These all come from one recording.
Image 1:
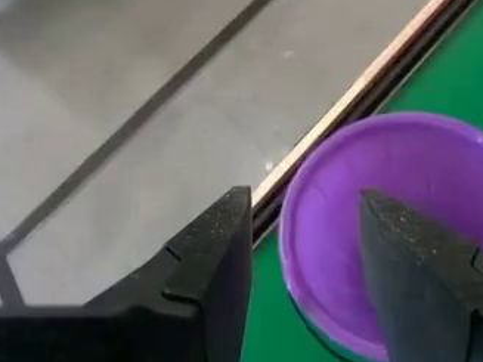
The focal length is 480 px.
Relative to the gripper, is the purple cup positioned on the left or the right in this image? right
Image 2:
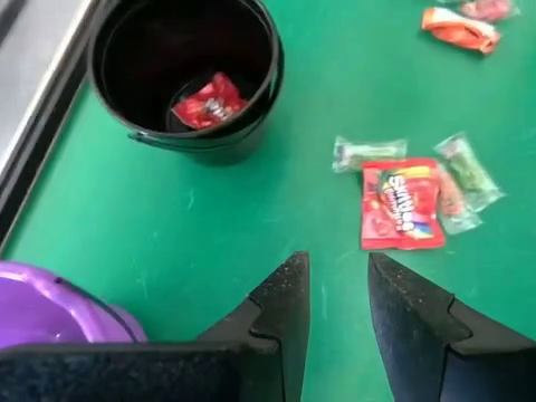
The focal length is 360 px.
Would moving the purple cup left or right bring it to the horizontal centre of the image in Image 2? right
